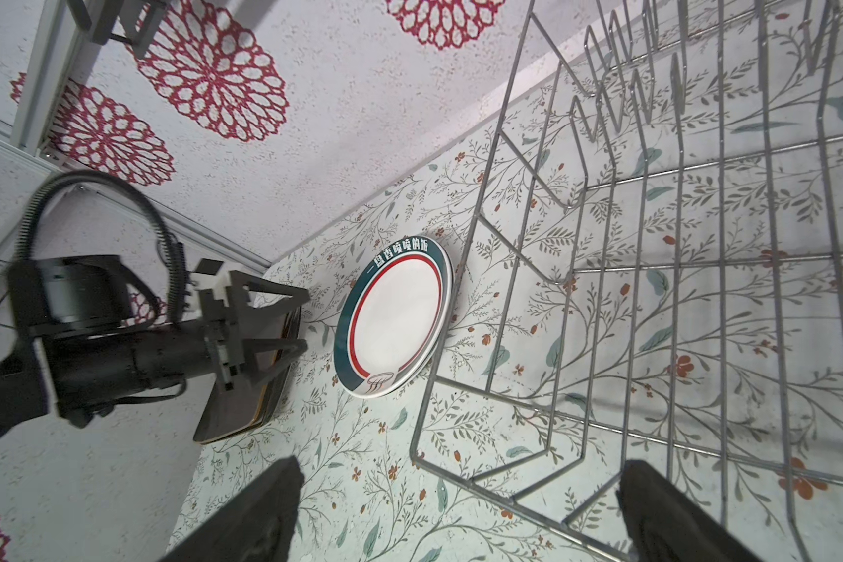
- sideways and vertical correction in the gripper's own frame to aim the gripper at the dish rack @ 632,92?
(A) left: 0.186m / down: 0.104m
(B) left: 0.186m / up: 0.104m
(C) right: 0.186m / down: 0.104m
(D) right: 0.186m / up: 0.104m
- D
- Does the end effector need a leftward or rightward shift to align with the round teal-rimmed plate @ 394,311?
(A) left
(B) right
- A
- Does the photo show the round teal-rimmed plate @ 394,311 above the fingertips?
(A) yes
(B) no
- A
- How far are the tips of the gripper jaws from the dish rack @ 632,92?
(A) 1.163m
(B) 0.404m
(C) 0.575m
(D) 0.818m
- B
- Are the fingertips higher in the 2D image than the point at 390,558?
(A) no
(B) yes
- B
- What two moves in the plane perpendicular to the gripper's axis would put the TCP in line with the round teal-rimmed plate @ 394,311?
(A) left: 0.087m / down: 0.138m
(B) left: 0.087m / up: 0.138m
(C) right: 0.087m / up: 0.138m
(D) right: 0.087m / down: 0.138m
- A
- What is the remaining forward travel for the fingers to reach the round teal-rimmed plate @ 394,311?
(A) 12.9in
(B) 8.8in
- A
